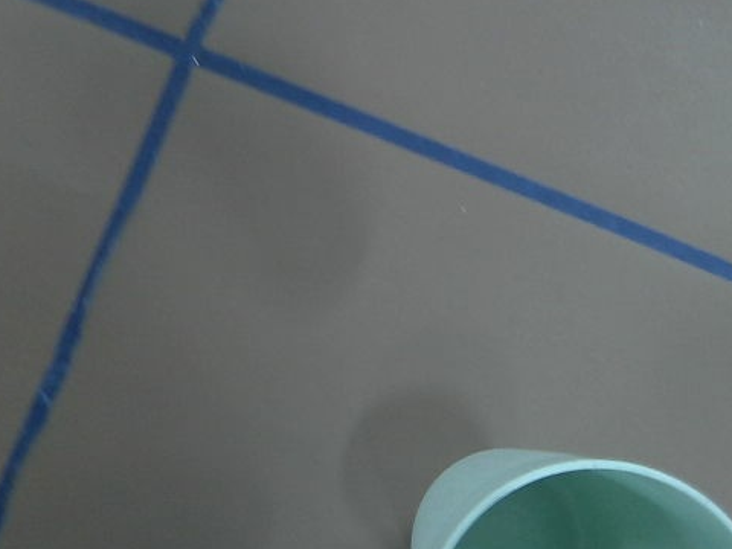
<question>What's the range from the camera to the surface at column 380, row 339 in centimeters?</question>
<answer>35.2 cm</answer>
<question>Is the gap between the camera and the surface at column 731, row 226 smaller than 60 cm? (yes/no)</question>
<answer>yes</answer>
<question>What is the Euclidean distance between the surface at column 43, row 479 and the surface at column 731, row 226 in centimeters?</question>
<answer>36.6 cm</answer>
